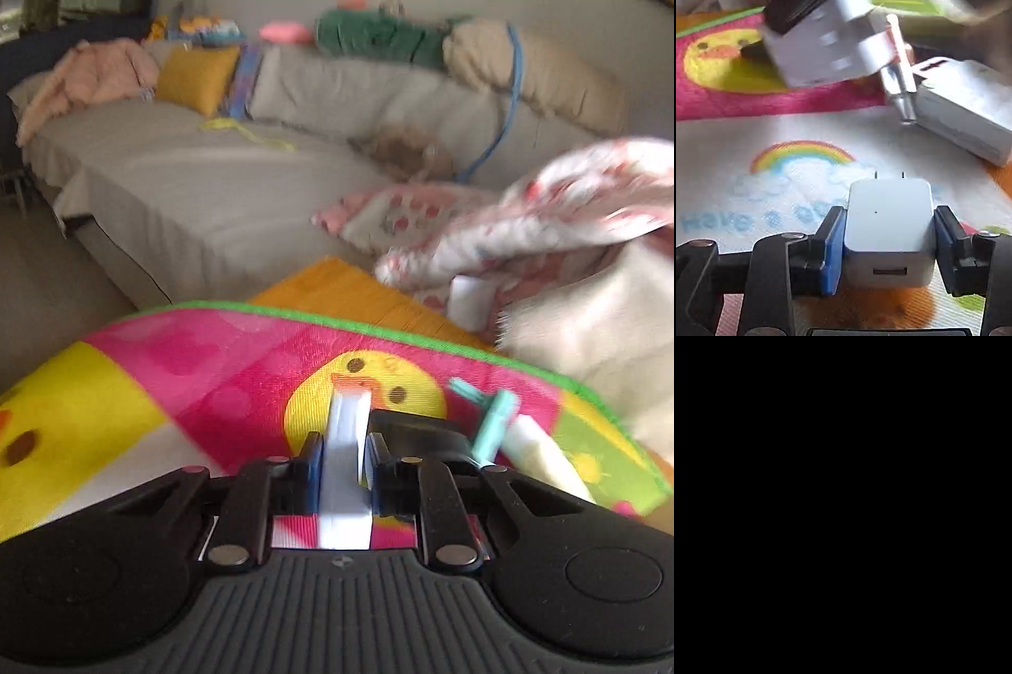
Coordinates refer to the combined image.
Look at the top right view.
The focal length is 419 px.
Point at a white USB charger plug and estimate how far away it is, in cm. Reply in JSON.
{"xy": [888, 227], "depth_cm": 12.8}
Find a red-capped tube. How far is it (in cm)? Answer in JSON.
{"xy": [900, 77], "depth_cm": 25.6}
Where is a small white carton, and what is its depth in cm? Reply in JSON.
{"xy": [980, 111], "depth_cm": 23.4}
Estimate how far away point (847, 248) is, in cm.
12.1
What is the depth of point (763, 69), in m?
0.296
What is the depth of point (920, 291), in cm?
15.6
